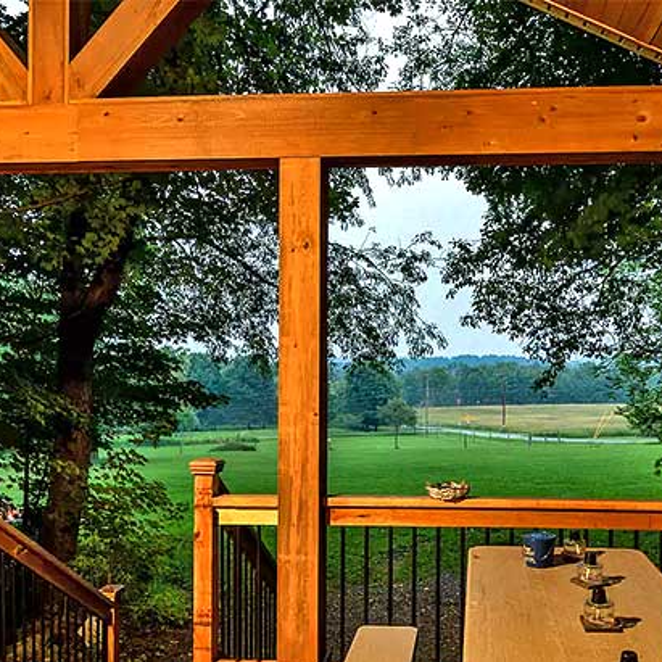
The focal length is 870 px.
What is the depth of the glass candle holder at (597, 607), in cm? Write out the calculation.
Endpoints: (598, 584), (598, 629)
Real span ≈ 12.3 cm
Apparent span = 629 - 584 = 45 px
Distance = focal length * real span / apparent span = 870 * 12.3 / 45 = 237.8 cm
